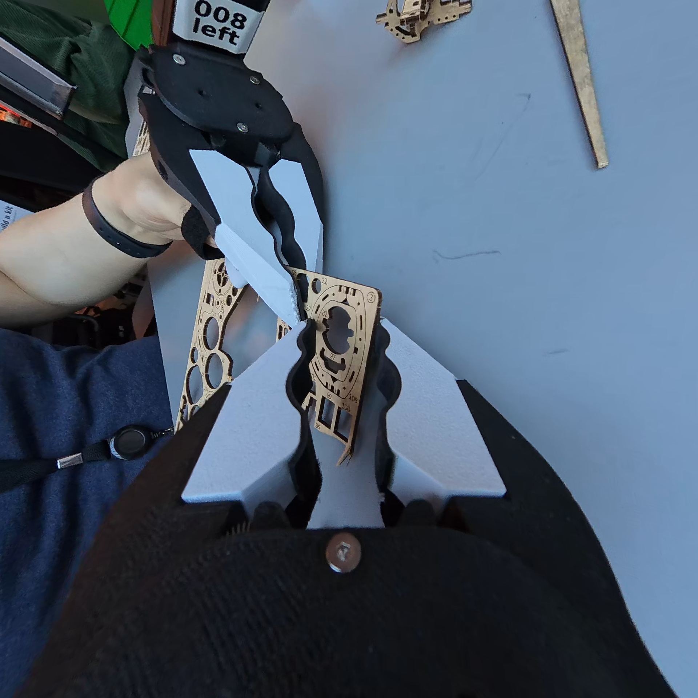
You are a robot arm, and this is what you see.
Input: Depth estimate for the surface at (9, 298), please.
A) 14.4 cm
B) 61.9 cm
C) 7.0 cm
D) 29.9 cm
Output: D
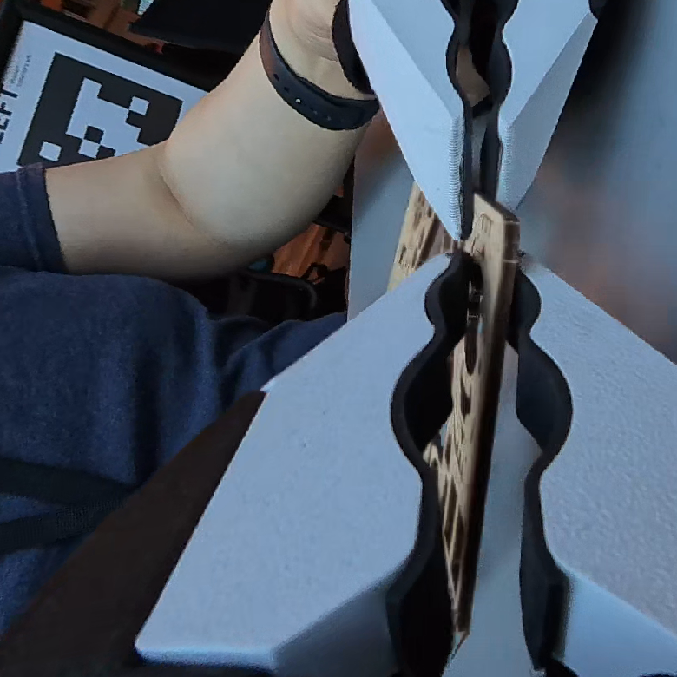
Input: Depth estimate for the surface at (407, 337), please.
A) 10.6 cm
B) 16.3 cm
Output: A
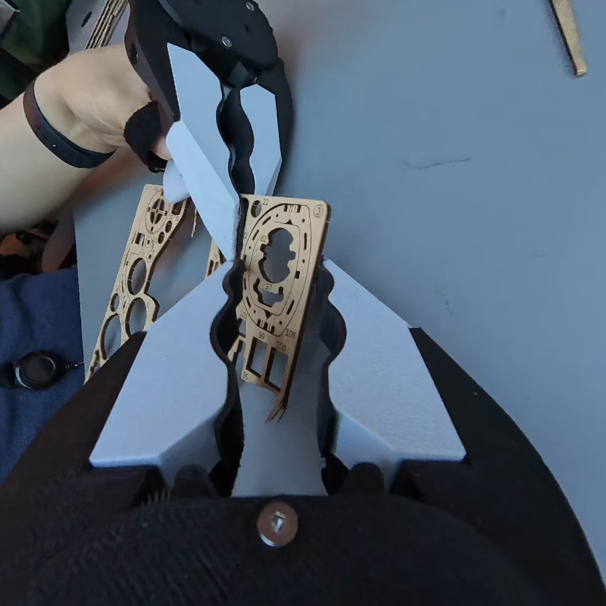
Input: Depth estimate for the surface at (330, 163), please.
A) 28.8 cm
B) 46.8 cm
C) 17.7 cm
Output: C
